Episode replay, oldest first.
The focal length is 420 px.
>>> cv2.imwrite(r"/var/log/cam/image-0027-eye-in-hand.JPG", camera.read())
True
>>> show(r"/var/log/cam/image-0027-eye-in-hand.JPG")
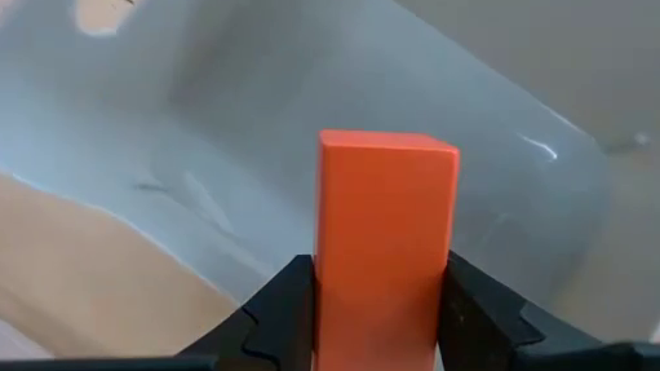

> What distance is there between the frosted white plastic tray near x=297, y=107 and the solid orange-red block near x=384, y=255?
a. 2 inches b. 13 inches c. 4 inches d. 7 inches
c
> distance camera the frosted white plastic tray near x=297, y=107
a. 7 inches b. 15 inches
a
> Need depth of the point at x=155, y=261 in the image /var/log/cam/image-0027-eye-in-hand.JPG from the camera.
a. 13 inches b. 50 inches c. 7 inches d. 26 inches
c
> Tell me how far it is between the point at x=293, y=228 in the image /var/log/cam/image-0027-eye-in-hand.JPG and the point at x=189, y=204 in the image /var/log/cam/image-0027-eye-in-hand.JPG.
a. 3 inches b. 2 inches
b
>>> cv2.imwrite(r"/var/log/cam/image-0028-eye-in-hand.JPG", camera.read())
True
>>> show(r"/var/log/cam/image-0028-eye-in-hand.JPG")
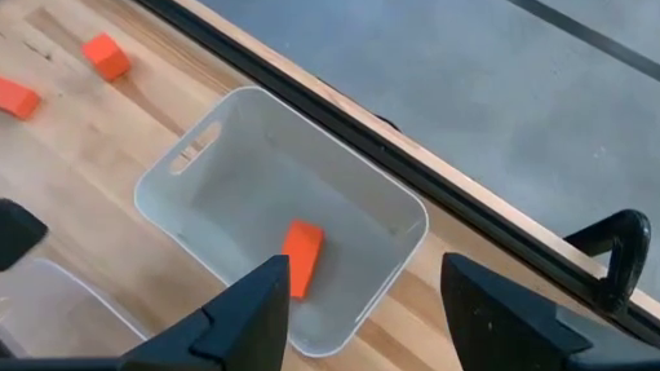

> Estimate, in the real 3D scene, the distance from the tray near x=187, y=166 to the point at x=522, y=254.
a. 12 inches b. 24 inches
a
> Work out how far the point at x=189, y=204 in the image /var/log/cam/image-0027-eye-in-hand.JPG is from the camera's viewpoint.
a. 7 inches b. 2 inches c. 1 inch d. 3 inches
a
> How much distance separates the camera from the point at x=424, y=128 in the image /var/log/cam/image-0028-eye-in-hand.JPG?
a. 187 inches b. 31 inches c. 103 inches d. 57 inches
d
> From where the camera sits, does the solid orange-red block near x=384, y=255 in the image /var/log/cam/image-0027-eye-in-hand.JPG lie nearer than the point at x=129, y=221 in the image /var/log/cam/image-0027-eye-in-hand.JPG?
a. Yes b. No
a
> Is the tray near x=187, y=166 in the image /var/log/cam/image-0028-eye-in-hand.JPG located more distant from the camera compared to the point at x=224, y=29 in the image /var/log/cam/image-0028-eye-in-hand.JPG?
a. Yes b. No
b
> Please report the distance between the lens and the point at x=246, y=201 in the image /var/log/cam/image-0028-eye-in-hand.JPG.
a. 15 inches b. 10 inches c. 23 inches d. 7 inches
a
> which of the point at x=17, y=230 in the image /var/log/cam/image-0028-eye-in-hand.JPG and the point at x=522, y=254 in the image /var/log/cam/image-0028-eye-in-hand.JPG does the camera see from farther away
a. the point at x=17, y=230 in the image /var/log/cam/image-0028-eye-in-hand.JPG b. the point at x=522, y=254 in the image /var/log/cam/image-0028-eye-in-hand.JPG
b
